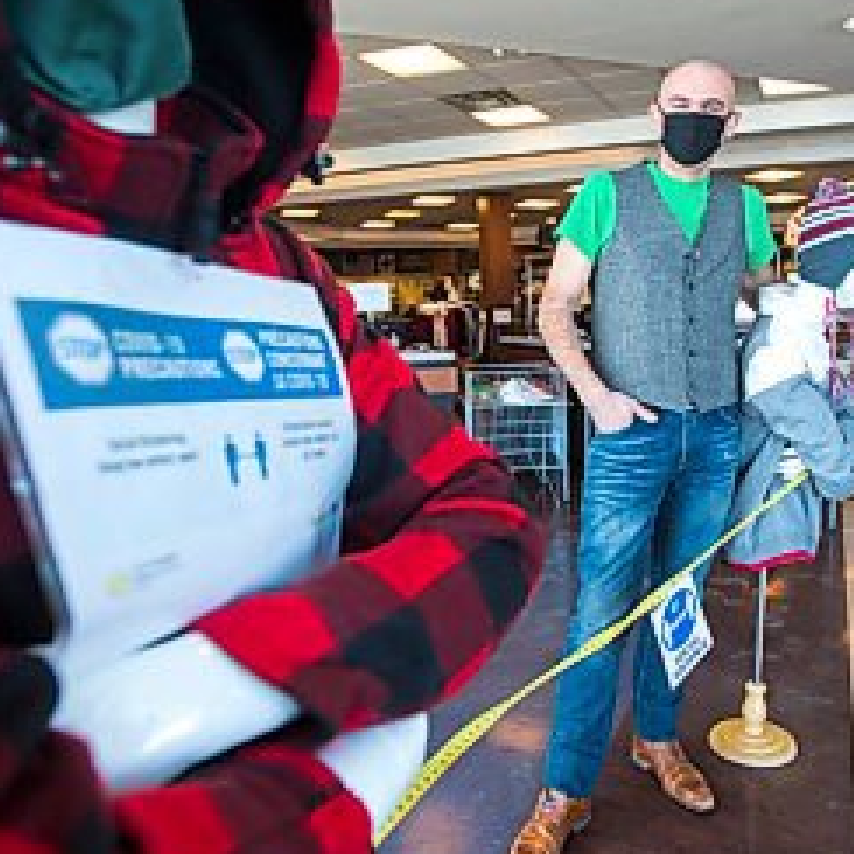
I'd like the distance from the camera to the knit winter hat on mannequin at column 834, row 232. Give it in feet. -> 6.6 ft.
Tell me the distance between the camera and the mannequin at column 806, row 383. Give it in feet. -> 6.6 ft.
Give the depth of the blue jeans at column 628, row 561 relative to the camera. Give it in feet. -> 6.4 ft.
